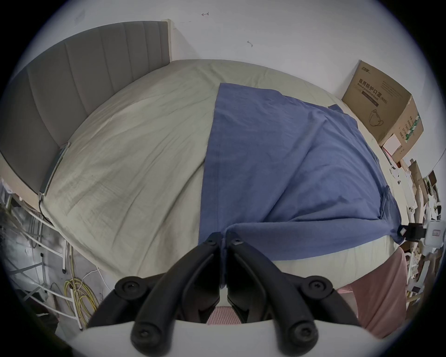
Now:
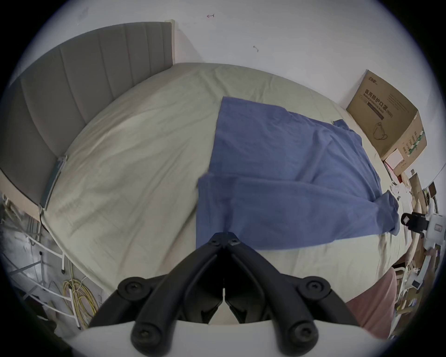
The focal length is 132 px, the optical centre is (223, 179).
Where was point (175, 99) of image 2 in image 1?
[175, 88]
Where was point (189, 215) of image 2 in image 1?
[191, 175]
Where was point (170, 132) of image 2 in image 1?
[171, 111]
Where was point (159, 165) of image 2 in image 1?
[161, 137]
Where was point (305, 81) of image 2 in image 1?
[299, 72]
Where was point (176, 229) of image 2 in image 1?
[178, 188]
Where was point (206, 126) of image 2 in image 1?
[205, 106]
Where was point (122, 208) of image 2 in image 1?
[123, 175]
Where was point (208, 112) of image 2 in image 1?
[206, 95]
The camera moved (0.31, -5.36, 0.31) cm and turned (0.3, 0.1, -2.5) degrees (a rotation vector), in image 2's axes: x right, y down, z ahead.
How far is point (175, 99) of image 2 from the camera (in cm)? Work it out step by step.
In image 1: (175, 88)
Lens distortion: too large to triangulate
Depth: about 32.9 cm
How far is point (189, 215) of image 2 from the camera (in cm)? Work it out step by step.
In image 1: (191, 175)
Lens distortion: small
Without the rotation = (191, 175) rotated by (-0.3, -0.1, 2.5) degrees = (191, 174)
Disparity in y = 174 - 215 = -41 px
Pixels from centre = 174 - 179 = -5 px
Depth = (focal length * move down - pixels from centre * move ahead) / disparity = (132 * (-5.36) - (-5) * 0.31) / (-41) = (-707.52 - (-1.55)) / (-41) = -705.97 / (-41) = 17.2 cm
